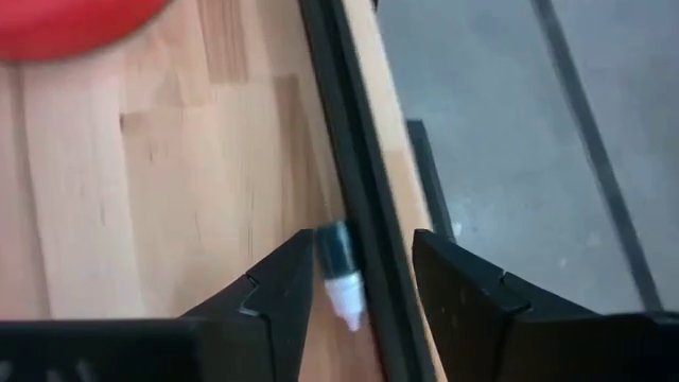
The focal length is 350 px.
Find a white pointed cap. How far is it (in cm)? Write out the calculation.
Pixel: (342, 282)
Endpoints: (333, 307), (364, 299)
Span in the image = √((364 - 333)² + (307 - 299)²) = 32 px
True span ≈ 1.4 cm
Distance from the camera = focal length × true span / span in the image = 350 × 1.4 / 32 = 15.3 cm
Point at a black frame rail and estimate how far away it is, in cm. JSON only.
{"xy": [355, 191], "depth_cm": 16.2}
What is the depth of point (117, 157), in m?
0.16
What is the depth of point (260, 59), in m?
0.18
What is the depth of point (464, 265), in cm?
8.1
